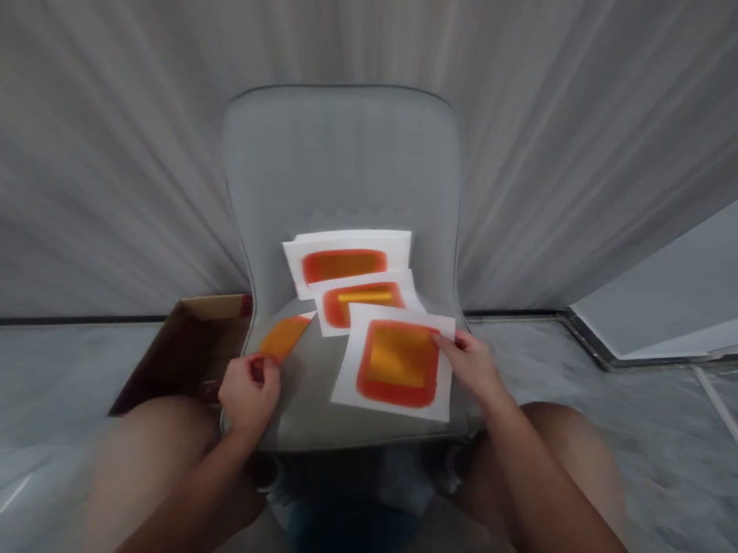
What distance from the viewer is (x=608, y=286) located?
2.864 feet

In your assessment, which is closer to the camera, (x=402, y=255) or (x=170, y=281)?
(x=402, y=255)

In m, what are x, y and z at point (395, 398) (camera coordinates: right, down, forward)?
(0.043, 0.262, 0.390)

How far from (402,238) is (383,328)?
0.233 m

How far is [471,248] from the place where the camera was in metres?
0.686

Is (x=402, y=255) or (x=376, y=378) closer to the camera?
(x=376, y=378)

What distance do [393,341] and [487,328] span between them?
0.753 meters

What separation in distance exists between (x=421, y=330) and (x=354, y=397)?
179 millimetres

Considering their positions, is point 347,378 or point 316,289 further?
point 316,289

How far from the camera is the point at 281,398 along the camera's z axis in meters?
0.383

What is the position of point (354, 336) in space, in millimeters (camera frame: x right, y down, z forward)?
(-29, 151, 457)

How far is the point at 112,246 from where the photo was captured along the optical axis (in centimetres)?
65.2

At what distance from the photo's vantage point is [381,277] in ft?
1.742

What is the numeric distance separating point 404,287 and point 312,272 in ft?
0.678

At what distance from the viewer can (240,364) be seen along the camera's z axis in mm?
372

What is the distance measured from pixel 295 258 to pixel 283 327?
0.183 meters

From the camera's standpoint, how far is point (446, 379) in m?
0.397

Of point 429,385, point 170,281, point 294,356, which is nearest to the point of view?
point 429,385

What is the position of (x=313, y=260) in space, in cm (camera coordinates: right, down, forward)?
(-11.4, -4.3, 49.0)

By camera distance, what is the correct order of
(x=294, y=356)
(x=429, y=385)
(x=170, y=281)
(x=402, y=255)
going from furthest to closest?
(x=170, y=281) > (x=402, y=255) > (x=294, y=356) > (x=429, y=385)

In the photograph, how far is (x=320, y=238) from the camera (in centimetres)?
46.7

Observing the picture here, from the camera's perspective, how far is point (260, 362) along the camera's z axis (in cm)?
40.1

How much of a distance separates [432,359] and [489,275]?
543 mm
